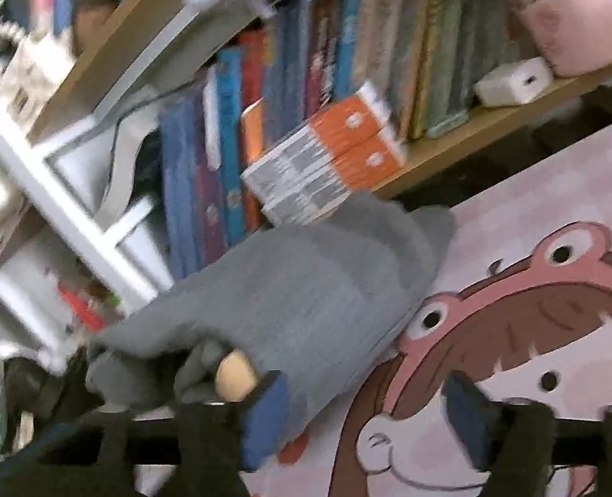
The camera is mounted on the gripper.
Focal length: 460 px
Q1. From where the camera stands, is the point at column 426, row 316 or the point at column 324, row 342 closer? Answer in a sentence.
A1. Looking at the point at column 426, row 316 and the point at column 324, row 342, the camera sits closer to the point at column 324, row 342.

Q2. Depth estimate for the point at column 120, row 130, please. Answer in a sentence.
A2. The point at column 120, row 130 lies at roughly 48.6 cm from the camera.

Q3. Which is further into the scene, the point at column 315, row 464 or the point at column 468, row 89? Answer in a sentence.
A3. Looking at the point at column 315, row 464 and the point at column 468, row 89, the one further back is the point at column 468, row 89.

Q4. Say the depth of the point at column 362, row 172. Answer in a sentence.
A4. The point at column 362, row 172 appears at a camera distance of 41.8 cm.

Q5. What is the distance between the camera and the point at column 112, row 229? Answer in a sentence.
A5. Seen from the camera, the point at column 112, row 229 lies at a depth of 54.8 cm.

